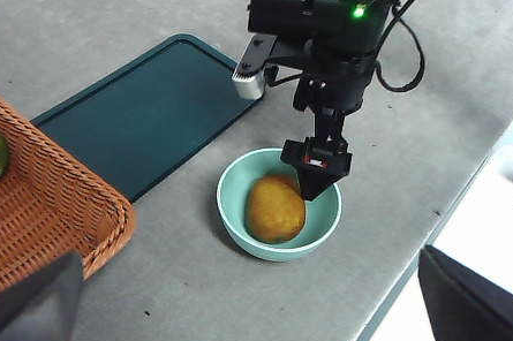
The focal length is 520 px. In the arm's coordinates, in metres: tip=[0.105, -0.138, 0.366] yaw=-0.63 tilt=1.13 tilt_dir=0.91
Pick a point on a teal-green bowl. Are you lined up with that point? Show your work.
Teal-green bowl: pixel (234, 219)
Where the gripper would land if lowered vertically: below the picture
Error right in the picture: about -0.002 m
Error up in the picture: about 0.242 m
Picture right, in the arm's axes = (cos(yaw), sin(yaw)) = (cos(-0.63), sin(-0.63)) = (0.808, -0.589)
Picture up, in the arm's axes = (-sin(yaw), cos(yaw)) = (0.589, 0.808)
Move = error right * picture right + error up * picture up = -0.002 * (0.808, -0.589) + 0.242 * (0.589, 0.808) = (0.141, 0.197) m
Goal = tip + move = (0.105, -0.138) + (0.141, 0.197) = (0.246, 0.059) m
Length of the move = sqrt(0.141^2 + 0.197^2) = 0.242 m
Lined up (within 0.02 m)? 0.242 >= 0.02, so no
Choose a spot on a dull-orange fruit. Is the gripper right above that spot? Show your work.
Dull-orange fruit: pixel (276, 210)
Where the gripper would land if lowered vertically: below the picture
Error right in the picture: about 0.038 m
Error up in the picture: about 0.235 m
Picture right, in the arm's axes = (cos(yaw), sin(yaw)) = (cos(-0.63), sin(-0.63)) = (0.808, -0.589)
Picture up, in the arm's axes = (-sin(yaw), cos(yaw)) = (0.589, 0.808)
Move = error right * picture right + error up * picture up = 0.038 * (0.808, -0.589) + 0.235 * (0.589, 0.808) = (0.169, 0.167) m
Goal = tip + move = (0.105, -0.138) + (0.169, 0.167) = (0.274, 0.029) m
Length of the move = sqrt(0.169^2 + 0.167^2) = 0.238 m
Lined up (within 0.02 m)? 0.238 >= 0.02, so no
